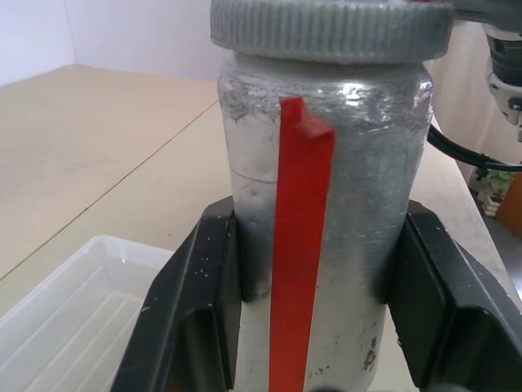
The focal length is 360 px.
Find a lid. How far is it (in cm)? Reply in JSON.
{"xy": [329, 26], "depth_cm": 5.6}
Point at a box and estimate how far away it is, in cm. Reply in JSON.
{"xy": [65, 311], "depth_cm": 22.3}
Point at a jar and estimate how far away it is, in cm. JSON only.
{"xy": [324, 195], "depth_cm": 6.4}
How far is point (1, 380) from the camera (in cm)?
19.0
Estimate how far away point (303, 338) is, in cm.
7.9
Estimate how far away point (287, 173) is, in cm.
6.3
